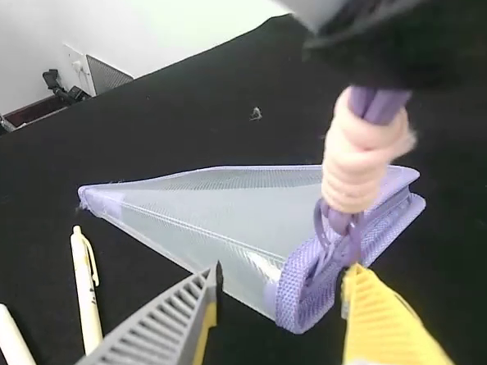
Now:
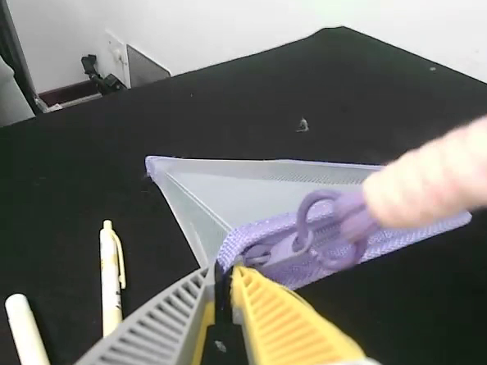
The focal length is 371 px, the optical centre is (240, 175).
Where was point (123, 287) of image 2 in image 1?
[97, 284]
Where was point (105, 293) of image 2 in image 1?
[80, 291]
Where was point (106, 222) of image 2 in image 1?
[75, 228]
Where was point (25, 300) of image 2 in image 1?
[5, 309]
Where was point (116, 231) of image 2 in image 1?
[85, 235]
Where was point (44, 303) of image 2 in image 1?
[24, 310]
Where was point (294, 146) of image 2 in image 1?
[249, 134]
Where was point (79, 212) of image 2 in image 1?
[48, 222]
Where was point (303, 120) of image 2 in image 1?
[256, 108]
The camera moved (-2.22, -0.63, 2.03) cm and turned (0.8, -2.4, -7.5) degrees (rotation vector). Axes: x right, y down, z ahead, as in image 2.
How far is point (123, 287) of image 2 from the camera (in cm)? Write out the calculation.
In image 1: (97, 284)
Lens distortion: small
Corrected for the turn = (97, 284) rotated by (-0.8, 2.4, 7.5) degrees = (101, 269)
Disparity in x = 101 - 123 = -22 px
Pixels from centre = 101 - 240 = -139 px
Depth = (focal length * move right - pixels from centre * move ahead) / disparity = (371 * (-2.22) - (-139) * 2.03) / (-22) = (-823.62 - (-282.17)) / (-22) = -541.45 / (-22) = 24.6 cm
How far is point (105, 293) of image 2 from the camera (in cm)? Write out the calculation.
In image 1: (80, 291)
Lens distortion: small
Corrected for the turn = (80, 291) rotated by (-0.8, 2.4, 7.5) degrees = (84, 274)
Disparity in x = 84 - 105 = -21 px
Pixels from centre = 84 - 240 = -156 px
Depth = (focal length * move right - pixels from centre * move ahead) / disparity = (371 * (-2.22) - (-156) * 2.03) / (-21) = (-823.62 - (-316.68)) / (-21) = -506.94 / (-21) = 24.1 cm
